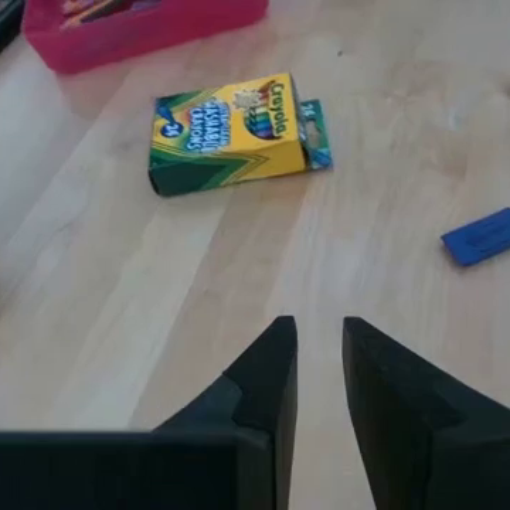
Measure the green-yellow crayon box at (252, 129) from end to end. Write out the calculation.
Real size: about 12.0 cm
Edges: (150, 148), (322, 117)
Size in the image = sqrt((322 - 150)^2 + (148 - 117)^2) = 175 px
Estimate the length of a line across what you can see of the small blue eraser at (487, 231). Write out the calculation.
Real size: about 2.1 cm
Edges: (482, 219), (496, 253)
Size in the image = sqrt((496 - 482)^2 + (253 - 219)^2) = 37 px
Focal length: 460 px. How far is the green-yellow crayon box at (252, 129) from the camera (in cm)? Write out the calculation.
Distance from the camera = focal length * real size / size in the image = 460 * 12.0 / 175 = 31.5 cm
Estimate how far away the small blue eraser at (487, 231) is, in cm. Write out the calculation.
Distance from the camera = focal length * real size / size in the image = 460 * 2.1 / 37 = 26.1 cm
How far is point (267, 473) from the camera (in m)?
0.057
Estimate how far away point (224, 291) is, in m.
0.259
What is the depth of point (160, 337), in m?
0.250
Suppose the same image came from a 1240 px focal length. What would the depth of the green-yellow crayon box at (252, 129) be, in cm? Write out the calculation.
Distance from the camera = focal length * real size / size in the image = 1240 * 12.0 / 175 = 85.0 cm
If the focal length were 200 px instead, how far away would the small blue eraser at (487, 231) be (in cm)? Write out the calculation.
Distance from the camera = focal length * real size / size in the image = 200 * 2.1 / 37 = 11.4 cm
